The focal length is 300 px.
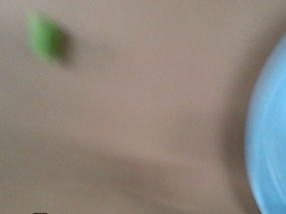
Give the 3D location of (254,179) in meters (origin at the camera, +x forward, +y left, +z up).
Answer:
(0.180, -0.068, -0.045)

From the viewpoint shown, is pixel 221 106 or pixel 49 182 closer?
pixel 221 106

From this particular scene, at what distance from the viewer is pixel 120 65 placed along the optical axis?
0.200 m

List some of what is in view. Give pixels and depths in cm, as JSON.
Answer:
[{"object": "green letter", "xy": [45, 35], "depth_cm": 20.2}]

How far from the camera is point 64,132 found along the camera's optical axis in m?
0.211

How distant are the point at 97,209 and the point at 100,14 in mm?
136

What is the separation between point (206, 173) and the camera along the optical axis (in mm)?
204

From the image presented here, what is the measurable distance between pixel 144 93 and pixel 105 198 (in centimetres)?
8.1

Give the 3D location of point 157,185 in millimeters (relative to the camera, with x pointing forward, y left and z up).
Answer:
(209, -10, -55)

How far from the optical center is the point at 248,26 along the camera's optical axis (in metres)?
0.188

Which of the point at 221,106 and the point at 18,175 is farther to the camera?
the point at 18,175

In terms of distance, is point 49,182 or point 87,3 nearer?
point 87,3

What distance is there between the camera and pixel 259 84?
0.627ft

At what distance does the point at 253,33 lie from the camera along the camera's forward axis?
18.8 centimetres

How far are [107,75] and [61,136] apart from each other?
2.11 inches

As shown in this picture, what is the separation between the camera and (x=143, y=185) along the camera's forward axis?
0.211 metres

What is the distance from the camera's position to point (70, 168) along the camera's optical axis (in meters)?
0.214

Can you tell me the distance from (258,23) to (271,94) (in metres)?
0.046
